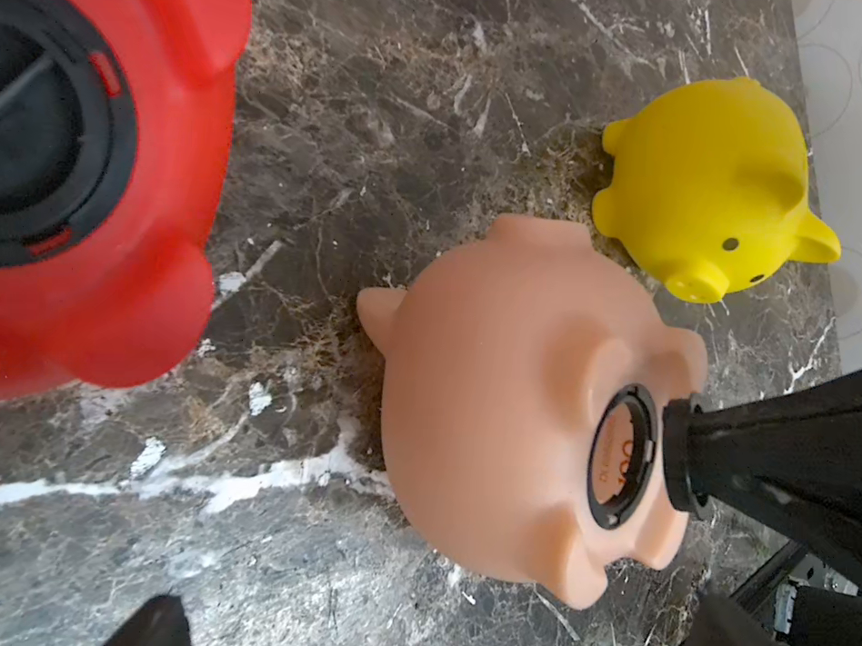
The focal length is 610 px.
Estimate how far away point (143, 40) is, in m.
0.104
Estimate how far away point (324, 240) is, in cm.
24.0
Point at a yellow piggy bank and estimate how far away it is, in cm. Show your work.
Location: (702, 206)
Edge pixels: (669, 92), (737, 290)
Apparent size = √((737 − 669)² + (290 − 92)²) = 209 px
True size ≈ 10.9 cm
Depth = focal length × true size / apparent size = 610 × 10.9 / 209 = 31.8 cm
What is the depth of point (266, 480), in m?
0.215
